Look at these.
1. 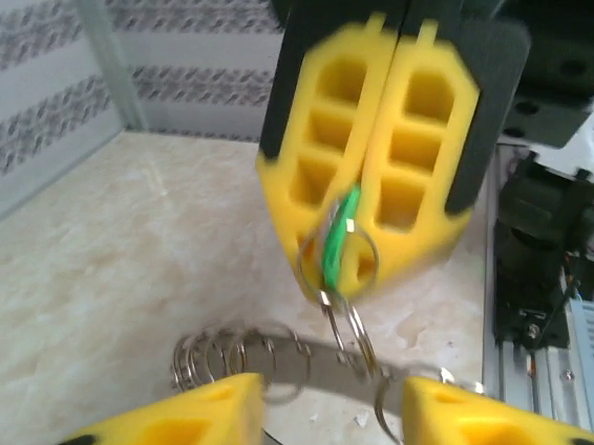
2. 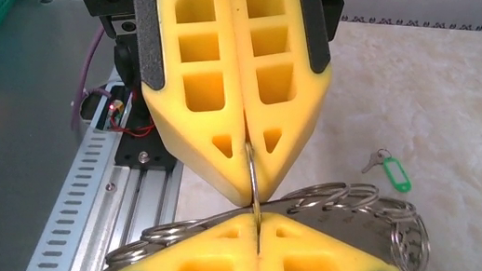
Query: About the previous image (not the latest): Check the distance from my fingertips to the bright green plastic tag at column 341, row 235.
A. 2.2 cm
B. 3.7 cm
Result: B. 3.7 cm
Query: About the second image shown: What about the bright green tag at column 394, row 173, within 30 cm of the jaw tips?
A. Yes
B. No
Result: B. No
